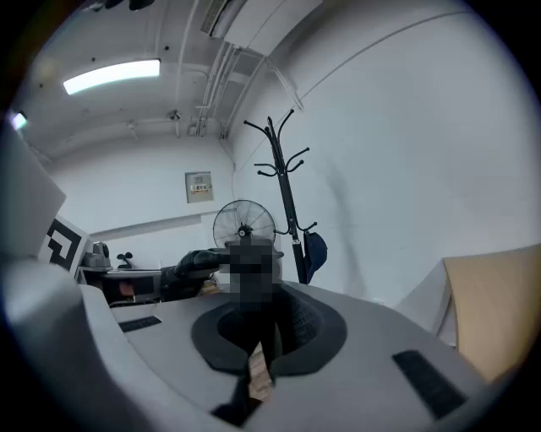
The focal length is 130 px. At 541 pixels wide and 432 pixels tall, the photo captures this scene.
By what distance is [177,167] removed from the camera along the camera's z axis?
2010 mm

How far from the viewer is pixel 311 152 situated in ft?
3.29

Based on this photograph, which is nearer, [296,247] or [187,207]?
[296,247]

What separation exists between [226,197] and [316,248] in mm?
2225

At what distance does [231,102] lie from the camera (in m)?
1.78

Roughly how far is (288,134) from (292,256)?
135.2 centimetres

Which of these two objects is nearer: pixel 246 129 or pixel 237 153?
pixel 246 129

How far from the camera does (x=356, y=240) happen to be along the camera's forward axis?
0.80 m

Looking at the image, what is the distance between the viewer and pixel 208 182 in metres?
2.31

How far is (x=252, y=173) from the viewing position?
195.9 centimetres

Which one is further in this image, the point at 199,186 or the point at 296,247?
the point at 199,186

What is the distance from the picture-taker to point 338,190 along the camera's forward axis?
2.840 ft

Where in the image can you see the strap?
(296, 320)

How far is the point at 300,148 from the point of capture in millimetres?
1094

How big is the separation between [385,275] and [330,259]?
444mm

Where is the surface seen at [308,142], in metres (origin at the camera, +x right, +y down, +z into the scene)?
(0.319, -0.656, 1.009)

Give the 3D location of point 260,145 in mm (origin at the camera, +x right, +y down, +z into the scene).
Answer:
(-156, -1005, 1664)

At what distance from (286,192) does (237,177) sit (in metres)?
2.02
